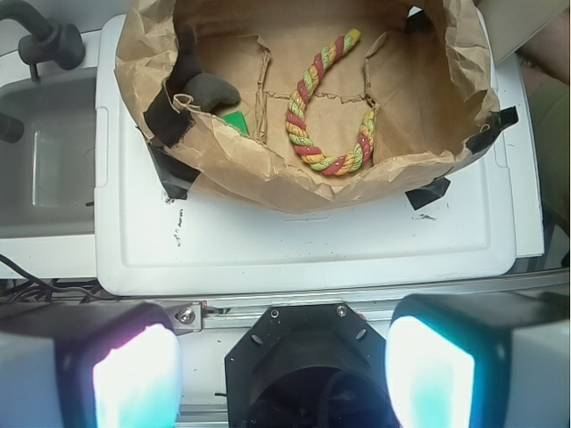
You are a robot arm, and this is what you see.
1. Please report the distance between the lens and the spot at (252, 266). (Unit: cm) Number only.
28.3
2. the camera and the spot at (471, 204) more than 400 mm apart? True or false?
False.
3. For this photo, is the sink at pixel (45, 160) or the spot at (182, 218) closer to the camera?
spot at (182, 218)
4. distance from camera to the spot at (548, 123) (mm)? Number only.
282
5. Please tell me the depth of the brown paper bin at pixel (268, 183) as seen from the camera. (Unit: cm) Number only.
16.8
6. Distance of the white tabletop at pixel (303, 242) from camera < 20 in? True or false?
True.
